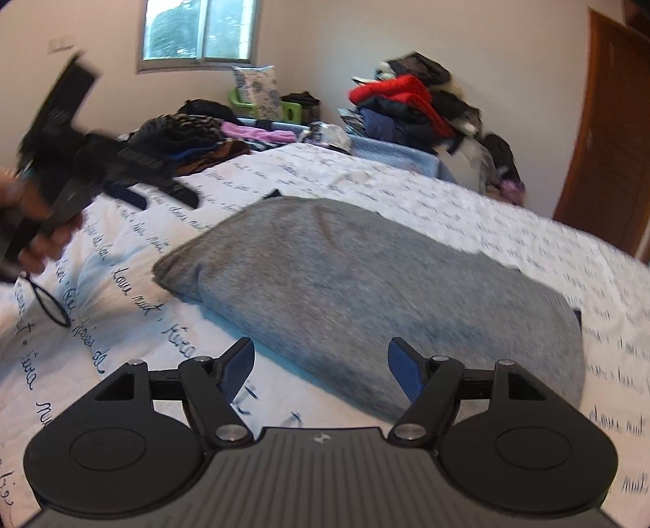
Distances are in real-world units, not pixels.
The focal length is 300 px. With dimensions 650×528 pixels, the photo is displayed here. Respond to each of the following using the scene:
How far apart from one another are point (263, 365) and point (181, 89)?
7.762ft

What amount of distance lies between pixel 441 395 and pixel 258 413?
143 mm

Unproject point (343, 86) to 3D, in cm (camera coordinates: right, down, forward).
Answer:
(20.3, -169.3, 240.3)

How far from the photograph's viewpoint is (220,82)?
2.023m

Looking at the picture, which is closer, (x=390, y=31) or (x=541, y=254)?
(x=541, y=254)

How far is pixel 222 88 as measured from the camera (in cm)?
206.6

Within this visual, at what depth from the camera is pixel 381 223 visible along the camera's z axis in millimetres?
393

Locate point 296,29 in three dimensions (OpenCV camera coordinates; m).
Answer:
(-0.250, -2.395, 2.279)

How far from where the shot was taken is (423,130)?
1.620m

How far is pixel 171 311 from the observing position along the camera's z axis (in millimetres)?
246

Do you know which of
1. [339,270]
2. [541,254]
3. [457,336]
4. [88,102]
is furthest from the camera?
[88,102]

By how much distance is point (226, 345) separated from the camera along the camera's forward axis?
0.224m

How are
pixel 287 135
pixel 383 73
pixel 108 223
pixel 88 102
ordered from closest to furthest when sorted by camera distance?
1. pixel 108 223
2. pixel 287 135
3. pixel 88 102
4. pixel 383 73

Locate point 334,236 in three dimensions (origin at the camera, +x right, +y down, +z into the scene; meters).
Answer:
(0.014, -0.039, 0.336)

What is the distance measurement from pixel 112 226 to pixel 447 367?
0.446 metres

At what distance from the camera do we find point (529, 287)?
28.7cm

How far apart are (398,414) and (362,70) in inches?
110.01

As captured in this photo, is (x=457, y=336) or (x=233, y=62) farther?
(x=233, y=62)

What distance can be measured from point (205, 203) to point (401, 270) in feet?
1.027

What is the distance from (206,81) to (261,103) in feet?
1.645

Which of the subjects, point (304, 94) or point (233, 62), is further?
point (304, 94)

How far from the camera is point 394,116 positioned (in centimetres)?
161.3

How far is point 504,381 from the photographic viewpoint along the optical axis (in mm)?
72
